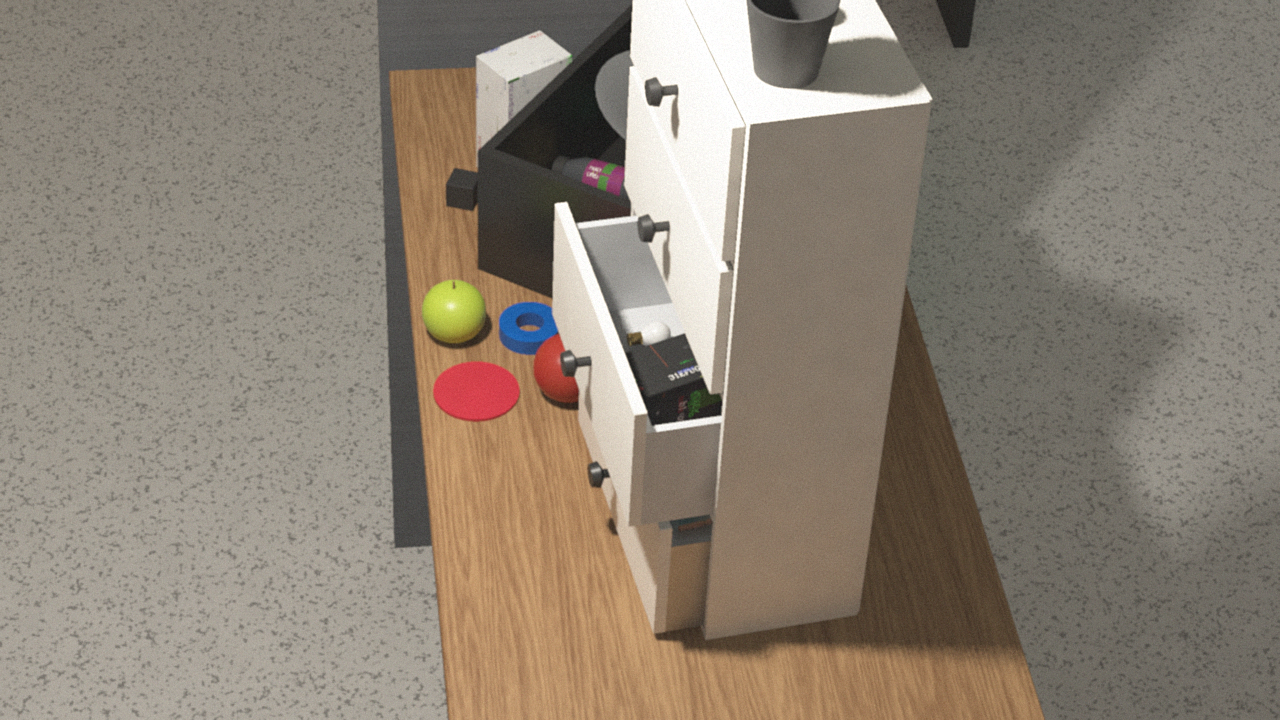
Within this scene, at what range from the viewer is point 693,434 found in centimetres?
237.0

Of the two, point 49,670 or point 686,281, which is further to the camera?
point 49,670

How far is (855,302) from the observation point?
2294 mm

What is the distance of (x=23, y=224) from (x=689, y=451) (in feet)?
7.762

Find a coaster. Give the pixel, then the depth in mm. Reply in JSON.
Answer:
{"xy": [476, 391], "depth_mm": 2802}

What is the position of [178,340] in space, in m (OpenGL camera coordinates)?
(-0.763, 0.032, -4.233)

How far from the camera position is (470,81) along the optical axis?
10.652 feet

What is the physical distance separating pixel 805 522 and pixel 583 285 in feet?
1.029

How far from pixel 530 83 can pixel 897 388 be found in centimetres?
56.6

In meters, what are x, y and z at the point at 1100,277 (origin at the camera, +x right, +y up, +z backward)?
(0.801, 0.144, -4.458)

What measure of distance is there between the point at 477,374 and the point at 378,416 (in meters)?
1.316

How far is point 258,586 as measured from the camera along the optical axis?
12.544ft

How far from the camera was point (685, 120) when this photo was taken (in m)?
2.291

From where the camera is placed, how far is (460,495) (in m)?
2.685

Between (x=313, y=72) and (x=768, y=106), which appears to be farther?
(x=313, y=72)

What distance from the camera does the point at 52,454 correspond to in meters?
4.018

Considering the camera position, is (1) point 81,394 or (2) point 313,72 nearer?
(1) point 81,394

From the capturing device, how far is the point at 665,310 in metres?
2.666
